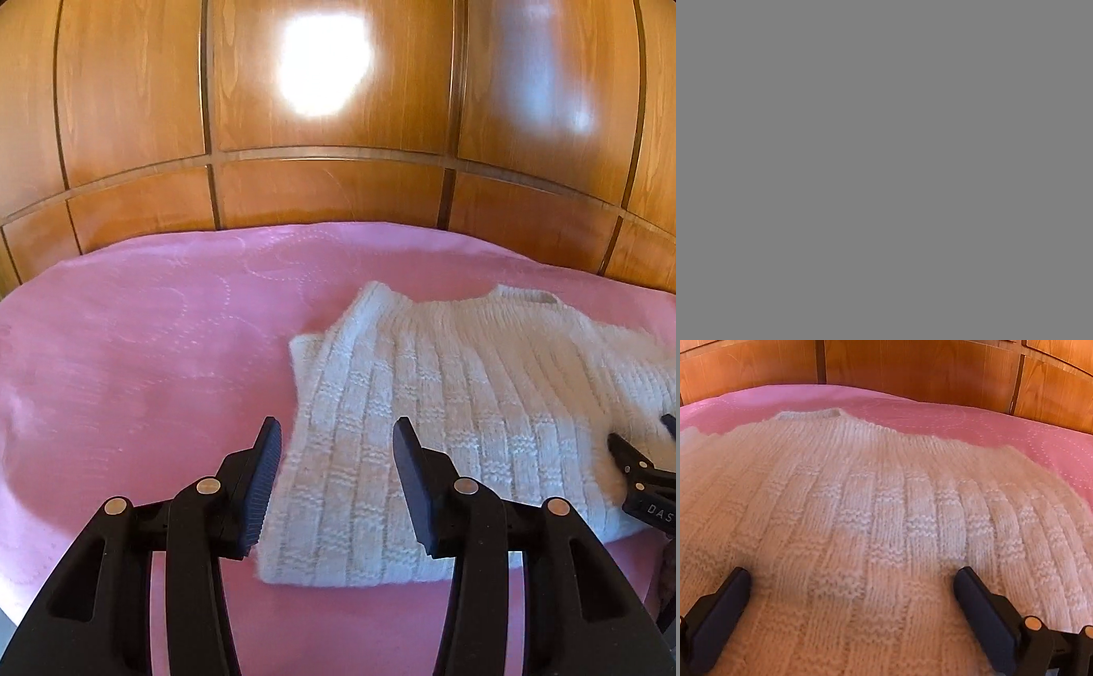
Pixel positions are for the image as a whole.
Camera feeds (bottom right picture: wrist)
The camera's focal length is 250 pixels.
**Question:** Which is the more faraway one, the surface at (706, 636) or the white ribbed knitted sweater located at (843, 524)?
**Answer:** white ribbed knitted sweater located at (843, 524)

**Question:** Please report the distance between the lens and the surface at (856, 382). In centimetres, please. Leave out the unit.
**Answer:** 43.6

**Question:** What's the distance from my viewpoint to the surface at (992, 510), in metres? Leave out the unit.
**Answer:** 0.154

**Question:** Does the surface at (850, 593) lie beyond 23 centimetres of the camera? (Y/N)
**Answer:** N

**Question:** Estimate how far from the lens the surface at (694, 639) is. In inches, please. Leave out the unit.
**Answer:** 2.2

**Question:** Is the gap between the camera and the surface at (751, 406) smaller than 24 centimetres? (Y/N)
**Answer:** N

